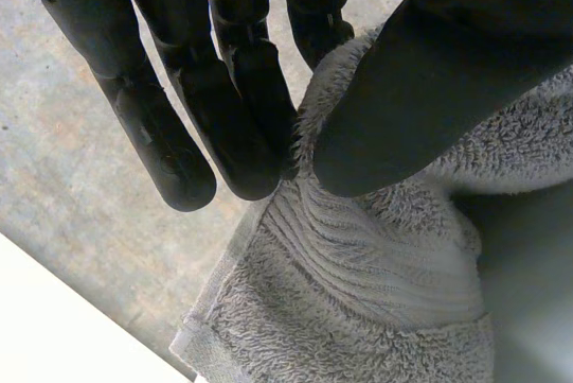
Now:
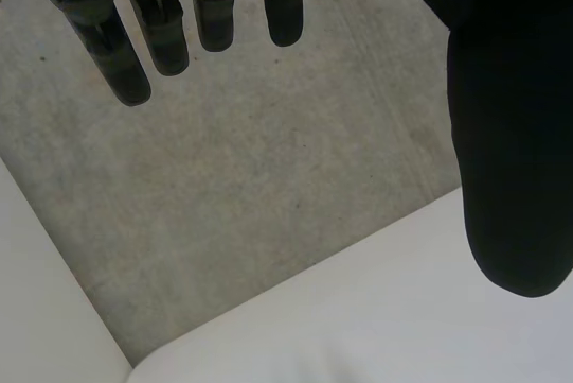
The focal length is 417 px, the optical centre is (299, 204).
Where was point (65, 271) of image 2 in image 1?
[99, 316]
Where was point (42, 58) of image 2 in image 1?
[4, 127]
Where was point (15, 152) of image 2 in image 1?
[13, 223]
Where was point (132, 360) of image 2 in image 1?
[190, 375]
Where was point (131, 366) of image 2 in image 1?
[191, 381]
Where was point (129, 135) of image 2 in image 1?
[111, 171]
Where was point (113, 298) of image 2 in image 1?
[153, 325]
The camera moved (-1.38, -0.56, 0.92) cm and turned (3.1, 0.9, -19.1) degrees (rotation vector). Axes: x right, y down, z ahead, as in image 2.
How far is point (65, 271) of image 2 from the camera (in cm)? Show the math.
Match in image 1: (99, 316)
Lens distortion: small
With the camera's turn undone = (99, 316) rotated by (-3.1, -0.9, 19.1) degrees = (59, 266)
Shift in x = 59 - 65 = -6 px, too small to triangulate
Depth by eye ≈ 61.6 cm
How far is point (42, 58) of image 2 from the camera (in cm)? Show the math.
Match in image 1: (4, 127)
Lens distortion: small
With the camera's turn undone = (4, 127) rotated by (-3.1, -0.9, 19.1) degrees = (36, 56)
Shift in x = 36 - 42 = -6 px, too small to triangulate
Depth by eye ≈ 60.2 cm
